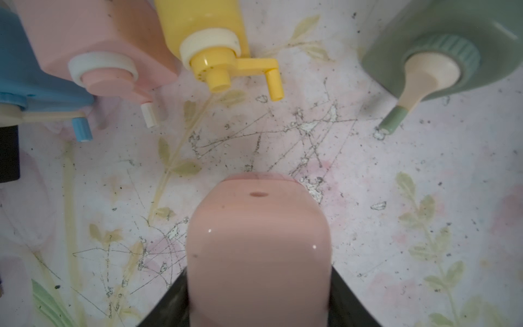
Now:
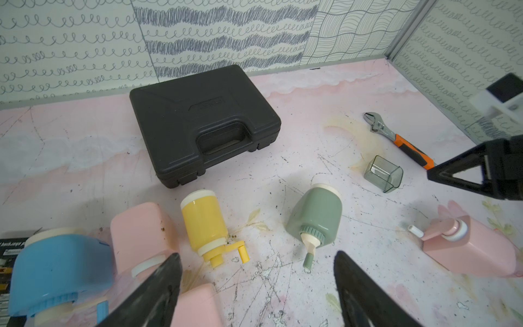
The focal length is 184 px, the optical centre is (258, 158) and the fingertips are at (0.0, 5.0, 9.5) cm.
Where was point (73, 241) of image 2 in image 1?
out of view
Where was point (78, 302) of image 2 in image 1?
[32, 110]
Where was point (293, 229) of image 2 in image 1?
[387, 54]
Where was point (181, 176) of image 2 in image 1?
out of view
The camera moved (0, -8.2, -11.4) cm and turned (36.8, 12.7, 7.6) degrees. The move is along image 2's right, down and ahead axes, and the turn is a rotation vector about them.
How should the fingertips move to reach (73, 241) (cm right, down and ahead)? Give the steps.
Same point in image 1: out of view, so can't triangulate
Estimated depth ≈ 20.3 cm
Right of the camera ≈ -20.5 cm
Down from the camera ≈ 8.7 cm
From the fingertips = (right, down, depth) - fingertips = (-20.5, 8.7, 20.3) - (0.0, 5.0, 9.5) = (-20.5, 3.7, 10.8) cm
Would the fingertips close on that exact spot? no
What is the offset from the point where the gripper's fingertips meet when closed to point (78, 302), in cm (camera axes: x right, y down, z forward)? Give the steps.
Same point in image 1: (32, 110)
Lens distortion: small
Corrected for the turn = (32, 110) rotated by (-36.8, -12.7, -7.6) degrees = (-153, 294)
Shift in x = -153 - 78 = -231 px
Pixels from centre = -153 - 258 = -411 px
Depth = (focal length × move right - pixels from centre × move ahead) / shift = (184 × 0 - (-411) × (-11.4)) / (-231) = (0 - 4685.4) / (-231) = -4685.4 / (-231) = 20.3 cm
Right of the camera ≈ -19.9 cm
Down from the camera ≈ 14.9 cm
From the fingertips = (right, down, depth) - fingertips = (-19.9, 14.9, 20.3) - (0.0, 5.0, 9.5) = (-19.9, 9.9, 10.8) cm
Would the fingertips close on that exact spot? no
